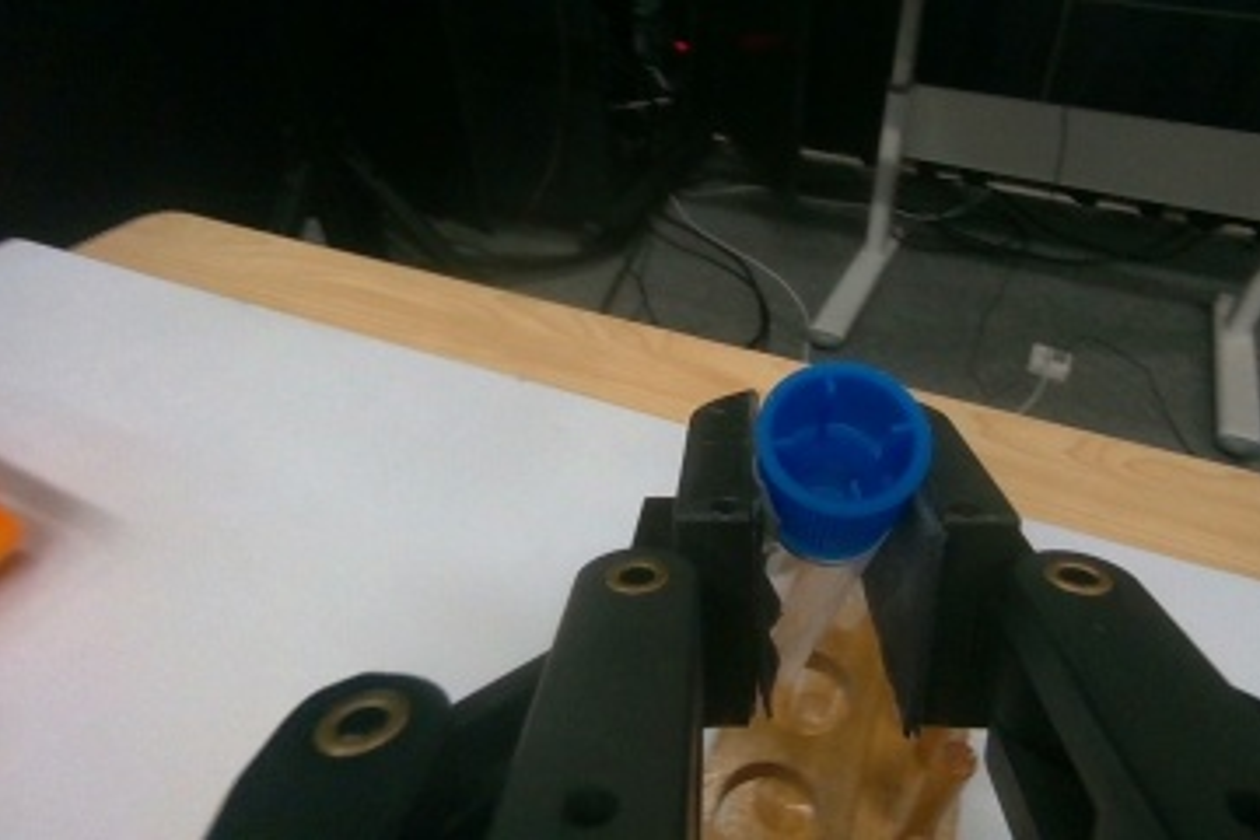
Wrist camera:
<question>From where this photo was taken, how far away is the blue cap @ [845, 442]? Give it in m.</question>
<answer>0.090 metres</answer>
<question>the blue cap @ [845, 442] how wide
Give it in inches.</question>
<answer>0.7 inches</answer>
